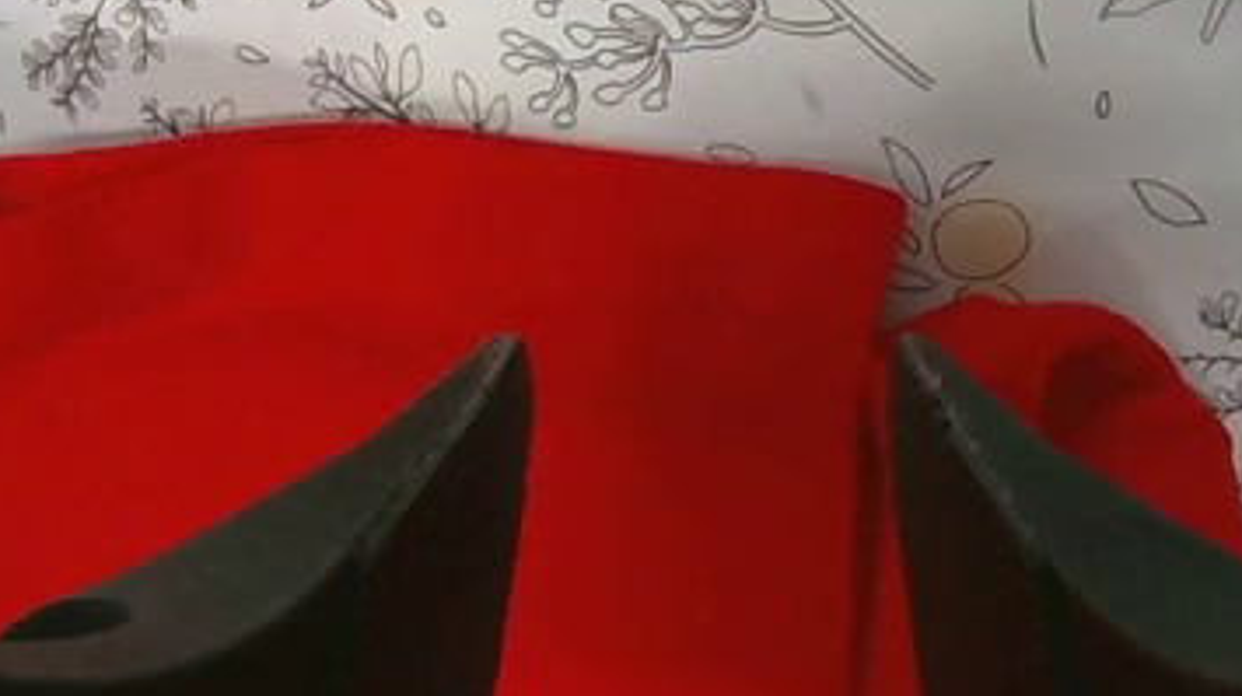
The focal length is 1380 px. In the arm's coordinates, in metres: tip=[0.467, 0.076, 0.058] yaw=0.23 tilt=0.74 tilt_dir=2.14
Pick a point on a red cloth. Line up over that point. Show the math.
Red cloth: pixel (82, 351)
Where the gripper would land: (775, 300)
Offset right in the picture ≈ -0.103 m
Offset up in the picture ≈ -0.013 m
Picture right, in the arm's axes = (cos(yaw), sin(yaw)) = (cos(0.23), sin(0.23)) = (0.974, 0.228)
Picture up, in the arm's axes = (-sin(yaw), cos(yaw)) = (-0.228, 0.974)
Move = offset right · picture right + offset up · picture up = -0.103 · (0.974, 0.228) + (-0.013) · (-0.228, 0.974) = (-0.097, -0.036) m
Goal = tip + move = (0.467, 0.076) + (-0.097, -0.036) = (0.370, 0.040) m
Length of the move = √((-0.097)² + (-0.036)²) = 0.103 m
Lined up before moving (within 0.02 m)? 0.103 ≥ 0.02, so no
